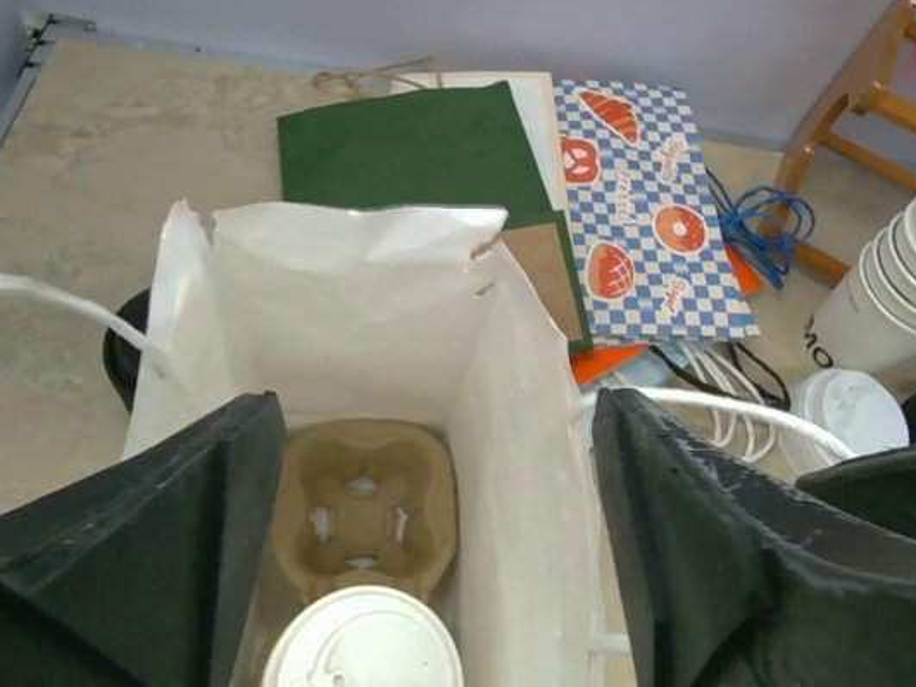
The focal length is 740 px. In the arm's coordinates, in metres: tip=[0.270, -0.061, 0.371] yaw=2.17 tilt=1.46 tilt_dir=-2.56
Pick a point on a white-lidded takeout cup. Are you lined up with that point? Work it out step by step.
White-lidded takeout cup: at (364, 644)
Going straight down, the gripper lands at: (362, 627)
Gap right in the picture ~ 0.001 m
Gap up in the picture ~ -0.007 m
Picture right, in the arm's axes = (cos(yaw), sin(yaw)) = (cos(2.17), sin(2.17)) = (-0.564, 0.826)
Picture up, in the arm's axes = (-sin(yaw), cos(yaw)) = (-0.826, -0.564)
Move = gap right * picture right + gap up * picture up = 0.001 * (-0.564, 0.826) + (-0.007) * (-0.826, -0.564) = (0.005, 0.005) m
Goal = tip + move = (0.270, -0.061) + (0.005, 0.005) = (0.275, -0.056) m
Length of the move = sqrt(0.005**2 + 0.005**2) = 0.007 m
Lined up (within 0.02 m)? 0.007 < 0.02, so yes
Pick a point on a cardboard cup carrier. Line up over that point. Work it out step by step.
Cardboard cup carrier: at (364, 501)
Going straight down, the gripper lands at: (362, 627)
Gap right in the picture ~ -0.001 m
Gap up in the picture ~ 0.088 m
Picture right, in the arm's axes = (cos(yaw), sin(yaw)) = (cos(2.17), sin(2.17)) = (-0.564, 0.826)
Picture up, in the arm's axes = (-sin(yaw), cos(yaw)) = (-0.826, -0.564)
Move = gap right * picture right + gap up * picture up = -0.001 * (-0.564, 0.826) + 0.088 * (-0.826, -0.564) = (-0.072, -0.050) m
Goal = tip + move = (0.270, -0.061) + (-0.072, -0.050) = (0.198, -0.111) m
Length of the move = sqrt((-0.072)**2 + (-0.050)**2) = 0.088 m
Lined up to begin with (within 0.02 m)? 0.088 >= 0.02, so no
